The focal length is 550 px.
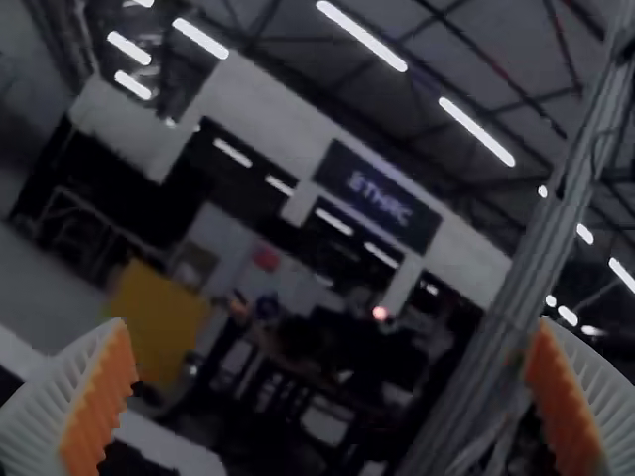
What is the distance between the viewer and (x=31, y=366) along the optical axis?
91.6 centimetres

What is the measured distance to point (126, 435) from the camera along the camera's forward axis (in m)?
0.944

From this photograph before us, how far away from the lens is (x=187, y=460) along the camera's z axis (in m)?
1.020
